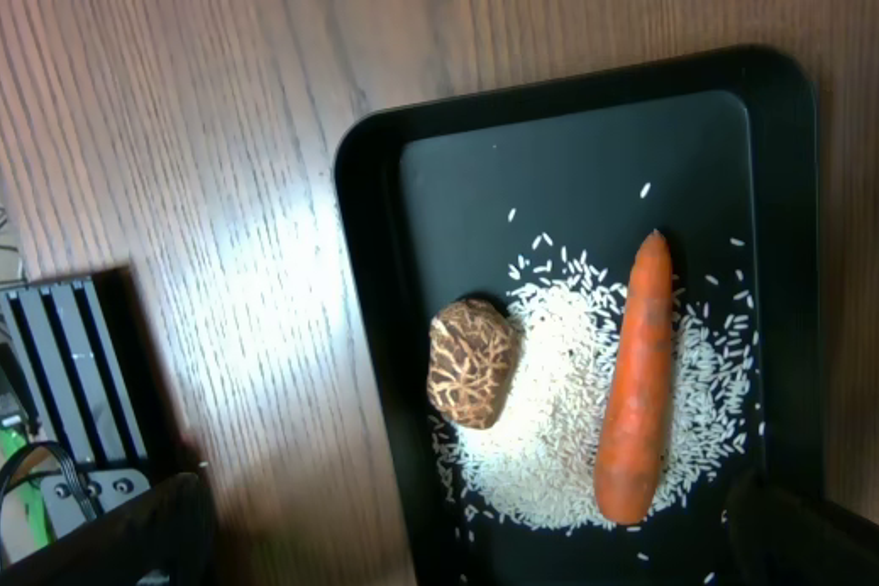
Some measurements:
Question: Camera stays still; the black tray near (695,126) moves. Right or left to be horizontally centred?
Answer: left

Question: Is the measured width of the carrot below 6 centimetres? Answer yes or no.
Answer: yes

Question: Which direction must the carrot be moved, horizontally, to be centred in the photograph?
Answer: left

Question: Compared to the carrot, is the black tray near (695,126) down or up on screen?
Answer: up

